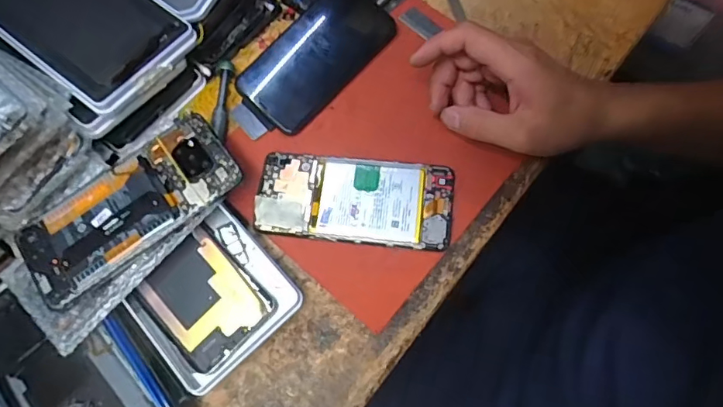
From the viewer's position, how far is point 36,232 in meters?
0.363

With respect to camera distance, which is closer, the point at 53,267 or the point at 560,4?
the point at 53,267

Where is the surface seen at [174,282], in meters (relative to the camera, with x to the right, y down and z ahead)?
(-0.140, 0.059, 0.374)

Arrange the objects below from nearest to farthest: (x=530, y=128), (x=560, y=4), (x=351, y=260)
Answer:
(x=530, y=128)
(x=351, y=260)
(x=560, y=4)

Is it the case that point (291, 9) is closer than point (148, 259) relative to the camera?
No

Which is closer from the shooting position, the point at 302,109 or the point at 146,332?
the point at 146,332

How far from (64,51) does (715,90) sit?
50.0 centimetres

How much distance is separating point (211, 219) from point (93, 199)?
0.086m

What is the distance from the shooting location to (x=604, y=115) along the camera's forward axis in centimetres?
36.2

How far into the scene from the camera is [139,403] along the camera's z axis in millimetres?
336

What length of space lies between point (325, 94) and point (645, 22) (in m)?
0.288

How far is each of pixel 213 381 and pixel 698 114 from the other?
0.395 meters

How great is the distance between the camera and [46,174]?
0.356 meters

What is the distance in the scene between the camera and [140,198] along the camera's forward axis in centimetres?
36.6

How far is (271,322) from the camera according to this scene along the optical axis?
35.9cm

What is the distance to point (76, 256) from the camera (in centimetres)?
35.5

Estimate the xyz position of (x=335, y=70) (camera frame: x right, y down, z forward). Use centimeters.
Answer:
(-2.2, -11.6, 43.5)

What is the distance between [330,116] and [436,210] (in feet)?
0.403

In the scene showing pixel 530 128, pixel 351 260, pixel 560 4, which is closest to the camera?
pixel 530 128

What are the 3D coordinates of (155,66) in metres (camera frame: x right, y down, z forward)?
(-0.158, -0.105, 0.381)

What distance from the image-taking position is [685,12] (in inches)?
20.31

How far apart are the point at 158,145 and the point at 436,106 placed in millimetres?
217

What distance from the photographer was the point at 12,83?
327mm
